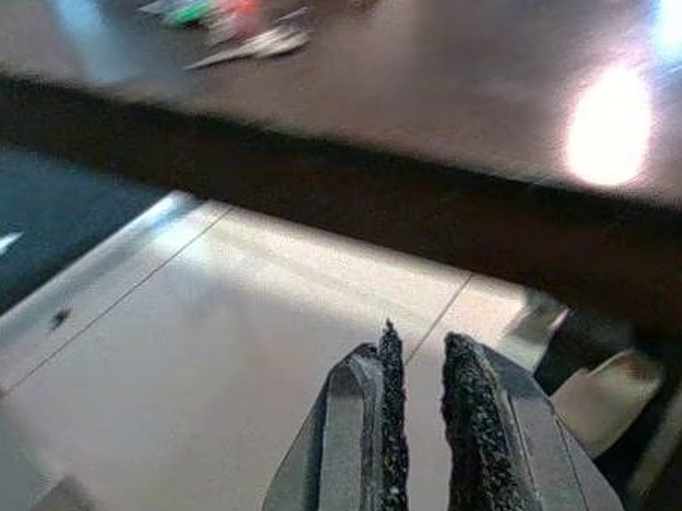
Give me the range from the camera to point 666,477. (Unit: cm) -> 27.3 centimetres.
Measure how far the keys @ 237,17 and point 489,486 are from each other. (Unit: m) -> The distance is about 0.328 metres.
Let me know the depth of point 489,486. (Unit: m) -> Maybe 0.074 metres.
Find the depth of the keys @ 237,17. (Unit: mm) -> 348 millimetres.
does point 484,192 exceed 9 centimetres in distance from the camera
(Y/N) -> Y.
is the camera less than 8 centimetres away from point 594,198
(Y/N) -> N.
